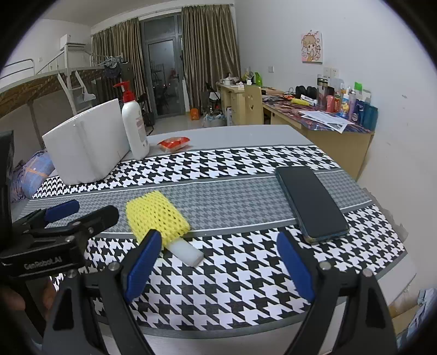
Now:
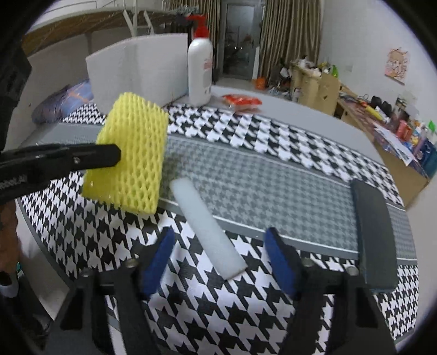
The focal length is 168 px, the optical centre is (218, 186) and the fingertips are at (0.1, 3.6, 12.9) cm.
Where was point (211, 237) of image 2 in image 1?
[174, 244]
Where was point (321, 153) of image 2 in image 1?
[245, 160]
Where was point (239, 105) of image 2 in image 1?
[172, 148]
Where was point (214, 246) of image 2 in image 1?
[179, 250]
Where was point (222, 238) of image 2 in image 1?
[183, 243]
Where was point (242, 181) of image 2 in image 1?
[186, 203]
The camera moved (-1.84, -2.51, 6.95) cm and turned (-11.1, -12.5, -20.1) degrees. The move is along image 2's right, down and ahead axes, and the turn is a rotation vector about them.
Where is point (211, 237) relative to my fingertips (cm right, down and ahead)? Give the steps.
In image 1: (174, 244)
Lens distortion: small
Without the rotation = (174, 244) rotated by (11.1, 12.5, 20.1) degrees = (202, 198)
Parallax in y = 198 − 237 = -39 px
Pixels from centre = 198 − 186 = 12 px
Depth = (focal length × move down − pixels from centre × move ahead) ÷ parallax = (168 × (-2.51) − 12 × 6.95) ÷ (-39) = (-421.68 − 83.4) ÷ (-39) = -505.08 ÷ (-39) = 13.0 cm
Right of the camera ≈ -0.6 cm
Down from the camera ≈ 4.1 cm
Offset = (right, down, depth) − fingertips = (-0.6, 4.1, 13.0) − (0.1, 3.6, 12.9) = (-0.7, 0.5, 0.1) cm
Is that point where the fingertips would close? yes
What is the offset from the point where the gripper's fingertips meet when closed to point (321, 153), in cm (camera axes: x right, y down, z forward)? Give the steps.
In image 1: (245, 160)
Lens distortion: too large to triangulate
Estimated depth ≈ 23.3 cm
Right of the camera ≈ 16.9 cm
Down from the camera ≈ -5.3 cm
Offset = (right, down, depth) − fingertips = (16.9, -5.3, 23.3) − (0.1, 3.6, 12.9) = (16.8, -8.9, 10.4) cm
Is that point where the fingertips would close? no
